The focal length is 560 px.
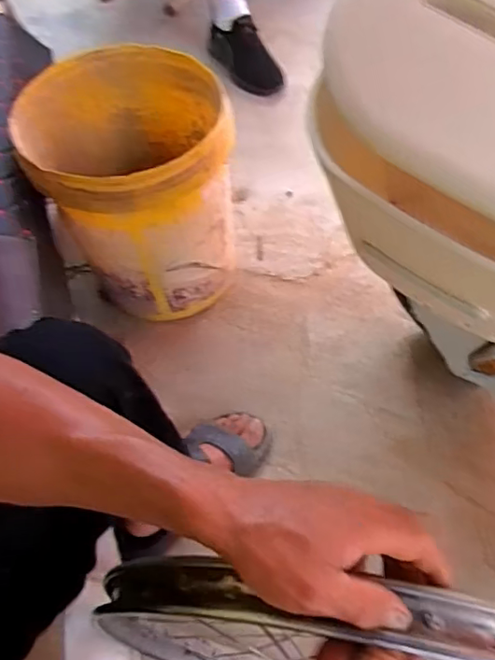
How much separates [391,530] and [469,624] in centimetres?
7.6

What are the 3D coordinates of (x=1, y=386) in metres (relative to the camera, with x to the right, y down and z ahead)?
(-0.154, 0.037, 0.372)

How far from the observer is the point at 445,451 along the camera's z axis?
2.889 feet

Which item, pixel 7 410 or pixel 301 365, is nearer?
pixel 7 410

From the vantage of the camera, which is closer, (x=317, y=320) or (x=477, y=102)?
(x=477, y=102)

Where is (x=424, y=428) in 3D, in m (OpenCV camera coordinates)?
(0.298, 0.166, 0.913)

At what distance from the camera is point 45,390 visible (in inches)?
15.09

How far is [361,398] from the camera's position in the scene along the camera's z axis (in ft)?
3.160

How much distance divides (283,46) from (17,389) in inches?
55.88

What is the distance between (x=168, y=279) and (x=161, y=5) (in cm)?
107.2

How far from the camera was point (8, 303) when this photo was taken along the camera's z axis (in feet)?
2.500

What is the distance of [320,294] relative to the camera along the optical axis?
107.9 centimetres

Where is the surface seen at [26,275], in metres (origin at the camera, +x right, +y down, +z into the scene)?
(-0.289, -0.071, 0.777)

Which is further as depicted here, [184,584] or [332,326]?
[332,326]

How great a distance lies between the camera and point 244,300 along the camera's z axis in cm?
108.8

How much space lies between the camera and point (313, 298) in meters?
1.076

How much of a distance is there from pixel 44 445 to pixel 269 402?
653 millimetres

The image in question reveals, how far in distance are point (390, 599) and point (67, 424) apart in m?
0.222

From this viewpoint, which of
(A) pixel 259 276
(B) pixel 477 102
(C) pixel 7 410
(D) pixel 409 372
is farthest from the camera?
(A) pixel 259 276

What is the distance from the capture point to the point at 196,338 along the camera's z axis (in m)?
1.044

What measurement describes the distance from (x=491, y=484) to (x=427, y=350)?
25.2 cm

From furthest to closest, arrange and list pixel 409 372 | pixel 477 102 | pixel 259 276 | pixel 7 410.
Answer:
pixel 259 276 → pixel 409 372 → pixel 7 410 → pixel 477 102

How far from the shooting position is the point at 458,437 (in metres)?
0.885
